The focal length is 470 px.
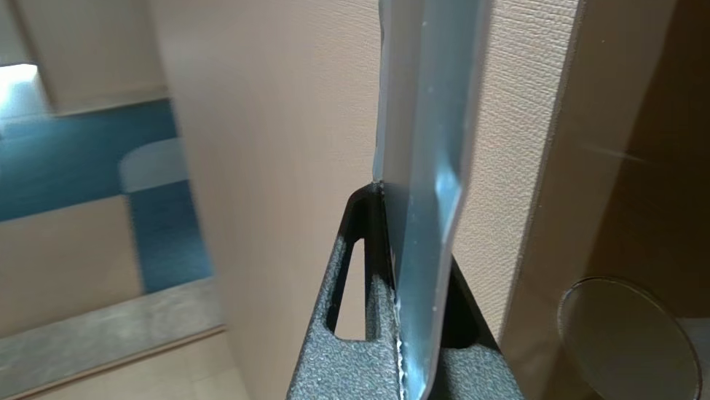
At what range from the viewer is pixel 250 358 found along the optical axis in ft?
2.891

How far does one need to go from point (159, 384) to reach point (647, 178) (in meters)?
1.240

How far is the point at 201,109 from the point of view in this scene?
0.630m

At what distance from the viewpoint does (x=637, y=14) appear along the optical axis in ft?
0.313

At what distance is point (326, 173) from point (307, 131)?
0.103ft

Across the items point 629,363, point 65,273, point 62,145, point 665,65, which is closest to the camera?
point 665,65

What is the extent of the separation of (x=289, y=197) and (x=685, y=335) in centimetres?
31.0

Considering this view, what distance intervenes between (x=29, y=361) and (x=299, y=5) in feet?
4.434

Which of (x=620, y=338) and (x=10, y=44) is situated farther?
(x=10, y=44)

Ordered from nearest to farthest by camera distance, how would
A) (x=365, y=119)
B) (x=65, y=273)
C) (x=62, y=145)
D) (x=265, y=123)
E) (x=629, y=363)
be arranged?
(x=629, y=363), (x=365, y=119), (x=265, y=123), (x=65, y=273), (x=62, y=145)

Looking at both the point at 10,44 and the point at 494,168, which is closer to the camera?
the point at 494,168

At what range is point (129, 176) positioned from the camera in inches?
80.32

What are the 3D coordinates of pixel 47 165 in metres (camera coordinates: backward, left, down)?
(-2.154, 1.434, -0.160)

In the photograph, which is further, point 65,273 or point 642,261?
point 65,273

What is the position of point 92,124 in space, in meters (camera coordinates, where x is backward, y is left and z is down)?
(-2.540, 1.434, -0.408)

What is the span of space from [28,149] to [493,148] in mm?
2746

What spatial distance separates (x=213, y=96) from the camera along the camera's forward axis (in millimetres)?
528

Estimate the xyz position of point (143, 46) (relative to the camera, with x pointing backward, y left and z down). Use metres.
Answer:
(-2.759, 1.237, -0.893)

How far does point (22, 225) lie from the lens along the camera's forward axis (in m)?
1.746

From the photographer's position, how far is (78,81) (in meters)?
2.654

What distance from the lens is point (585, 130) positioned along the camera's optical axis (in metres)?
0.110

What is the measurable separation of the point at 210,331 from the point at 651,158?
1.293m

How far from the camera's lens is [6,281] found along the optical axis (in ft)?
4.840
